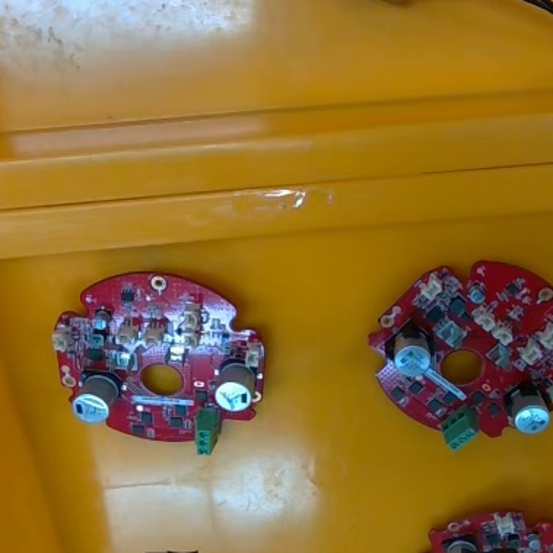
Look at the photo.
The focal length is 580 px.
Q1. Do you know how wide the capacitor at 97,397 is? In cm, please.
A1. 1.4cm

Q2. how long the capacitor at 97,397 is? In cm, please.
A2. 2.2cm

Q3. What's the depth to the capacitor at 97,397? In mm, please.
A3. 244mm

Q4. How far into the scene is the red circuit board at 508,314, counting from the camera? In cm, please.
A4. 25.1cm

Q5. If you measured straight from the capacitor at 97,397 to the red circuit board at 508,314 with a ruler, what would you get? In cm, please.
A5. 18.1cm

